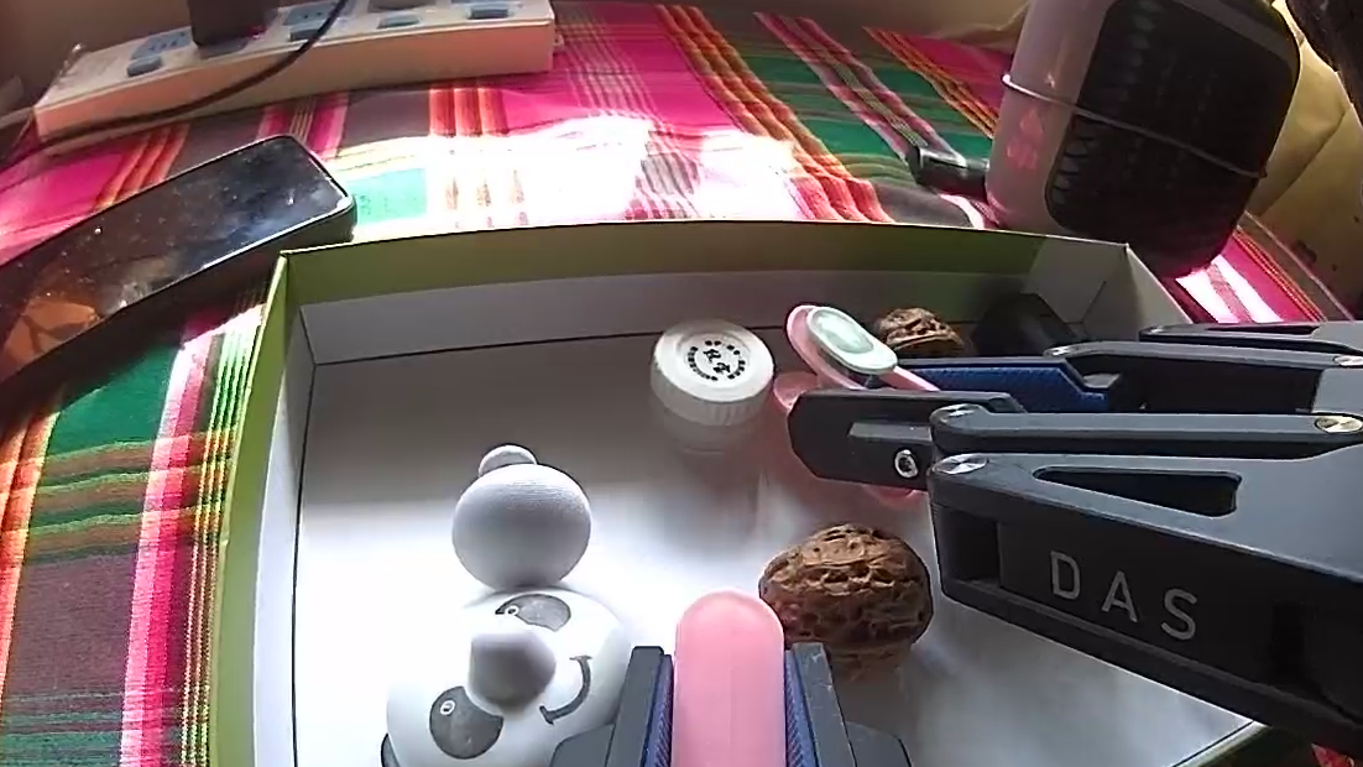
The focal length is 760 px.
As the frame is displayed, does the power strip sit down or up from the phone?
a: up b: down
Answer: a
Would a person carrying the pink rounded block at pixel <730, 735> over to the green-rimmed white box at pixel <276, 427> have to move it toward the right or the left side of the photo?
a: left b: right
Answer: a
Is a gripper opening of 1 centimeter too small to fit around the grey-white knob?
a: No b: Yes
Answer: b
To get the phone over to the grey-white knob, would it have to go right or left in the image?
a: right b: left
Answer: a
